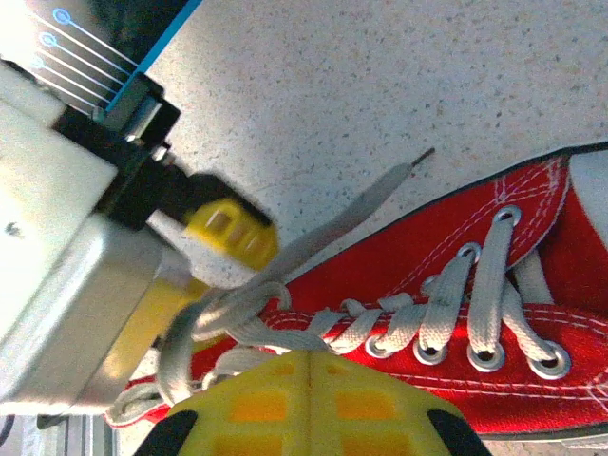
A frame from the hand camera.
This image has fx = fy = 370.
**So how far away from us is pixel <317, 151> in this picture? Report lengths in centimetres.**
Around 23.2 cm

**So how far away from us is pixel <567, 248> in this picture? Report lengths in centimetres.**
Around 10.4 cm

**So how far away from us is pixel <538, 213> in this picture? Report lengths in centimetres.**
Around 11.0 cm

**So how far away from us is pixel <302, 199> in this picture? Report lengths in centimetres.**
Around 22.8 cm

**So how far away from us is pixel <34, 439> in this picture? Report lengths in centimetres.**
Around 35.2 cm

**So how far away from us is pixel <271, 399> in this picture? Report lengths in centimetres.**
Around 7.1 cm

